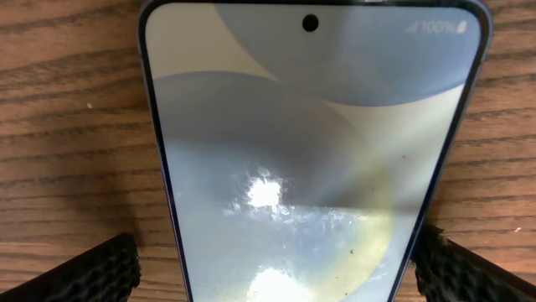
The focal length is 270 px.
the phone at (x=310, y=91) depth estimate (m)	0.064
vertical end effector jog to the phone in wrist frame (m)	up by 0.057
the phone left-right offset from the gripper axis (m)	right by 0.011
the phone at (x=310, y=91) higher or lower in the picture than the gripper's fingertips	higher
